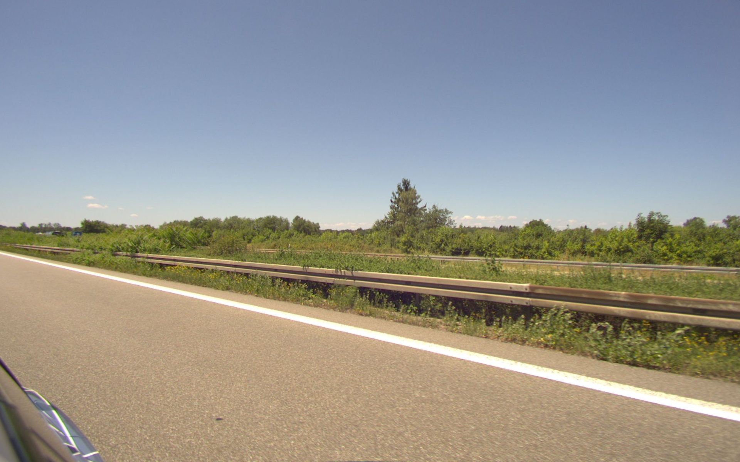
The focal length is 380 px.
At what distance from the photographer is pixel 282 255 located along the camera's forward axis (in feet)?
37.7

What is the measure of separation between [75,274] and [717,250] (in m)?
34.3

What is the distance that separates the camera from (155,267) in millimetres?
14170

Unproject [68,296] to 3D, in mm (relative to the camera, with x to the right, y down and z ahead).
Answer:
(-7309, 1605, 9500)

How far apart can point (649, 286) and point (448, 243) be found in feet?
98.6

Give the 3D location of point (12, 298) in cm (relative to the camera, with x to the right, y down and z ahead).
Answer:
(-844, 160, 922)

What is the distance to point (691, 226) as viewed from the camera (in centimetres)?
2624

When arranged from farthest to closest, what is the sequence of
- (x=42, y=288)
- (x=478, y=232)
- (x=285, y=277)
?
(x=478, y=232)
(x=42, y=288)
(x=285, y=277)

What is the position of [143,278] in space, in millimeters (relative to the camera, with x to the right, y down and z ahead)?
(-7624, 1653, 13257)

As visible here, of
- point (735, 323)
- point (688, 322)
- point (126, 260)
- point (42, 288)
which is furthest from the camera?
point (126, 260)

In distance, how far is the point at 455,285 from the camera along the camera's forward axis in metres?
6.29

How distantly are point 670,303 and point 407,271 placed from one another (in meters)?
3.98

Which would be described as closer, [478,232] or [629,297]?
[629,297]

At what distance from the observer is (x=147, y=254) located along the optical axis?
15.0 meters

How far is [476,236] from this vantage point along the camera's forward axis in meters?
36.0

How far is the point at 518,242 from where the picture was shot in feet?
106

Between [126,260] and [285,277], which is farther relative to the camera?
[126,260]

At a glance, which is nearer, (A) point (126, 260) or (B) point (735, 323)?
(B) point (735, 323)

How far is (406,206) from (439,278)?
66154 millimetres

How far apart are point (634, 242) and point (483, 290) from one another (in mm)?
27564

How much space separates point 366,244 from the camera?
4394 cm

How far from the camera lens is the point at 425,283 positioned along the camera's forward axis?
663 centimetres

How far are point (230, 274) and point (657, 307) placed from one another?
951 cm
